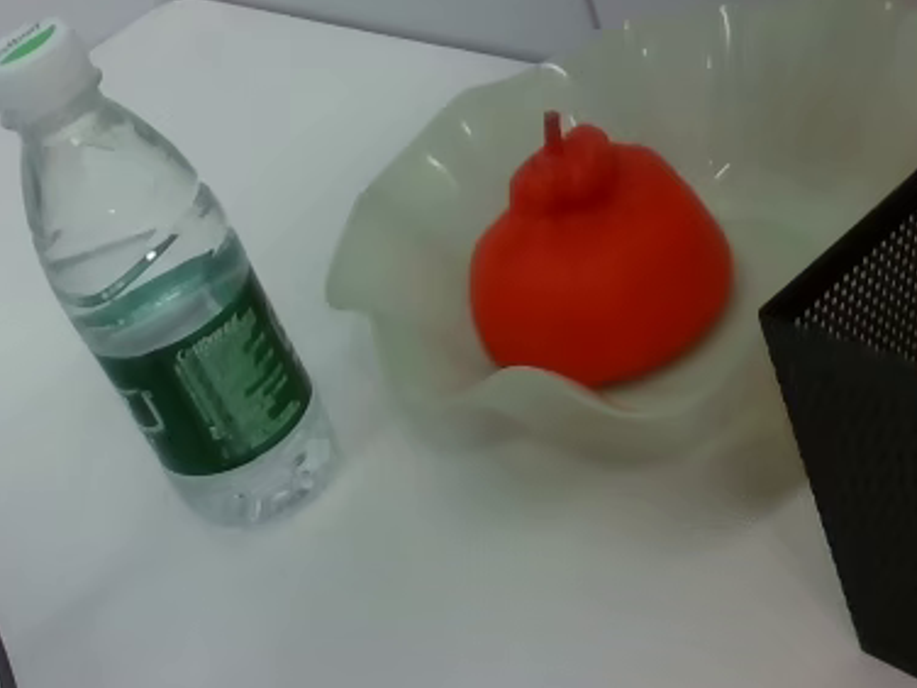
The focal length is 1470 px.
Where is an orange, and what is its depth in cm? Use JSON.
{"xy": [601, 262], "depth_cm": 45.7}
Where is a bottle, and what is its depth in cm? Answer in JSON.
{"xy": [157, 306], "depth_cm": 44.7}
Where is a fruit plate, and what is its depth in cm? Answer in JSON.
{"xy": [827, 35], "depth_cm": 50.0}
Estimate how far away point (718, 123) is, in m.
0.54
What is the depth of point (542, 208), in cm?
46.5
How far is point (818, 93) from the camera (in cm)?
50.5
